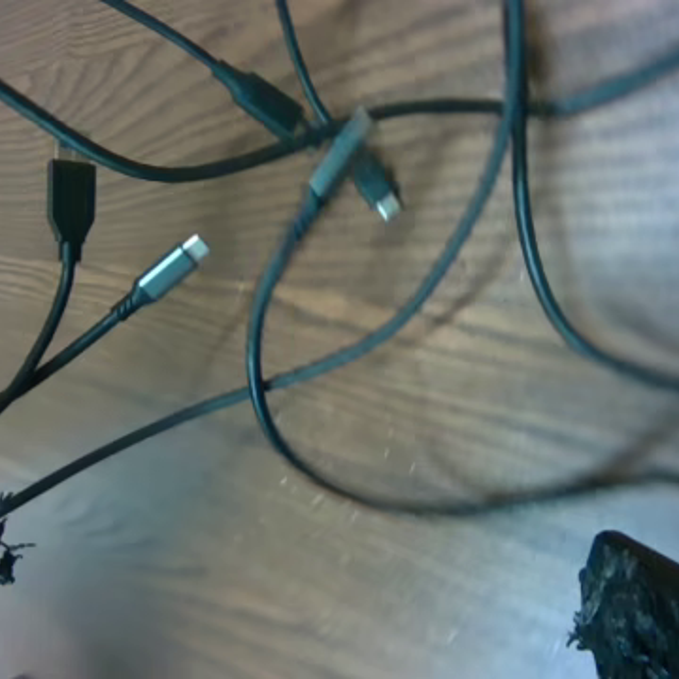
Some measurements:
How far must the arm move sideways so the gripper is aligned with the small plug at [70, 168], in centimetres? About 7 centimetres to the left, I think.
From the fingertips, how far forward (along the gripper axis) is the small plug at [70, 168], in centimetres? 14 centimetres from the fingertips.
